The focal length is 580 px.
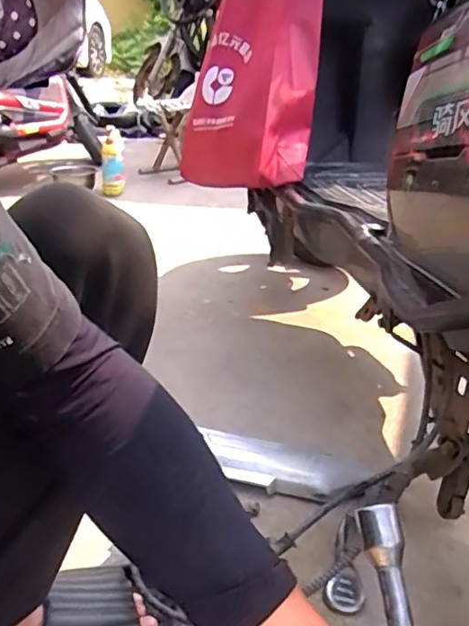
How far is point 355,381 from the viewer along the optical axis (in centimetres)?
108.2

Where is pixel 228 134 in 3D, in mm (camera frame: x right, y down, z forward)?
(-10, -291, 961)

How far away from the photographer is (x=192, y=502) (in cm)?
33.6

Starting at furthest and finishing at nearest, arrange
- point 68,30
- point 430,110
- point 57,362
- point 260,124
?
point 68,30
point 260,124
point 430,110
point 57,362

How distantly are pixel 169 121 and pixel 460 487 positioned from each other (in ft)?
6.809

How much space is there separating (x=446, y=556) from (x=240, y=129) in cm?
68.4

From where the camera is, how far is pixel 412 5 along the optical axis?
100.6cm

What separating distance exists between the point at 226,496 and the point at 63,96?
2124mm

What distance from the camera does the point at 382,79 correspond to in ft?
3.590

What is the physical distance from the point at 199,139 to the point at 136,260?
64.4 cm

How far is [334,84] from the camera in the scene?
1063 millimetres

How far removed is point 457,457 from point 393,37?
29.17 inches

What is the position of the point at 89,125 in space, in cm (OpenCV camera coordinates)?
(-57.7, -74.0, 230.8)

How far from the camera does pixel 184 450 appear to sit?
351 mm

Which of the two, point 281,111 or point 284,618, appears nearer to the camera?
point 284,618

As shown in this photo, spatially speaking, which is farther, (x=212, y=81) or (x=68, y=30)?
(x=68, y=30)

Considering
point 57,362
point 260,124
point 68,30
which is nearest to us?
point 57,362

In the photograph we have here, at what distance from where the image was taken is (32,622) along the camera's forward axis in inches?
20.32

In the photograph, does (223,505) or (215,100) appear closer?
(223,505)

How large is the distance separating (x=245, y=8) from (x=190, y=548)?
2.881 ft

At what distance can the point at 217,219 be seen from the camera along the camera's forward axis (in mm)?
2081

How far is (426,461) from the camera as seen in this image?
26.74 inches

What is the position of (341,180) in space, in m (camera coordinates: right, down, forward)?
(0.189, -0.233, 1.037)
